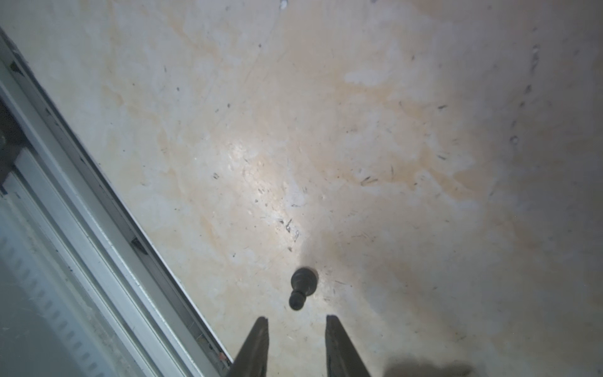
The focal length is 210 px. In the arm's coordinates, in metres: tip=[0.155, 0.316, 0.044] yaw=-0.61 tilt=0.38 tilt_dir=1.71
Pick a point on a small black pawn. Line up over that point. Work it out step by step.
Small black pawn: at (304, 280)
Going straight down, the gripper lands at: (307, 295)
Offset right in the image ≈ -0.004 m
Offset up in the image ≈ 0.004 m
Image right, in the arm's axes = (cos(yaw), sin(yaw)) = (cos(-0.61), sin(-0.61)) = (0.820, -0.573)
Image up, in the arm's axes = (-sin(yaw), cos(yaw)) = (0.573, 0.820)
Move = offset right · image right + offset up · image up = -0.004 · (0.820, -0.573) + 0.004 · (0.573, 0.820) = (-0.001, 0.006) m
New position = tip + move = (0.155, 0.316) + (-0.001, 0.006) = (0.154, 0.322) m
Length of the move = √((-0.001)² + 0.006²) = 0.006 m
Lined up before the move (within 0.02 m)? 0.006 < 0.02, so yes
